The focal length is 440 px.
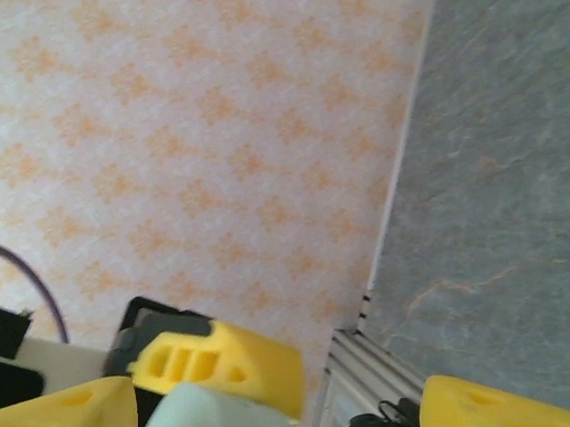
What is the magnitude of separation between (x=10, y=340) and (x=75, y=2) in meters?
0.566

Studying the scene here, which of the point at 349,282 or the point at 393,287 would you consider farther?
the point at 349,282

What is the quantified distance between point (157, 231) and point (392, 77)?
0.465 m

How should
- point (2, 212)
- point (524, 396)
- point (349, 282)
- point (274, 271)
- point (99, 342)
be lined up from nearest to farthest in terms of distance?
1. point (524, 396)
2. point (2, 212)
3. point (99, 342)
4. point (274, 271)
5. point (349, 282)

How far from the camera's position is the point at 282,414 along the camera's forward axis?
4.46 inches

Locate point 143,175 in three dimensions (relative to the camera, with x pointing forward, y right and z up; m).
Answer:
(0.637, -0.207, 0.055)

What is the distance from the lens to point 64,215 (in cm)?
60.6

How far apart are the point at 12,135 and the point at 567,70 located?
654mm

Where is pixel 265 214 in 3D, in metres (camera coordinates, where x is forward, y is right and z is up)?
(0.707, -0.032, -0.002)

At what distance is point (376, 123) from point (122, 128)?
409 mm

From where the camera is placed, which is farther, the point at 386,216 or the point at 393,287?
the point at 386,216

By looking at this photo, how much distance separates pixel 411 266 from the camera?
23.95 inches

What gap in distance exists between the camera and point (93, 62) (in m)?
0.599

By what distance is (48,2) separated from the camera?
1.882 ft

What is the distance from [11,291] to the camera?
1.948ft

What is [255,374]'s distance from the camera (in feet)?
0.386

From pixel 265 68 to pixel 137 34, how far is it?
0.190 meters

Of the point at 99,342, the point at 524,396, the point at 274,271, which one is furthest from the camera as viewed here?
the point at 274,271

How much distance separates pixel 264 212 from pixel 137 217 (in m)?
0.195

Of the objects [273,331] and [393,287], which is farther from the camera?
[273,331]

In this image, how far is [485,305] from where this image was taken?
479 millimetres

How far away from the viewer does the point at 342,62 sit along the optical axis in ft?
2.376

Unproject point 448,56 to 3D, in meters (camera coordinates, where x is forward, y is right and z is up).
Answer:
(0.615, 0.225, 0.216)
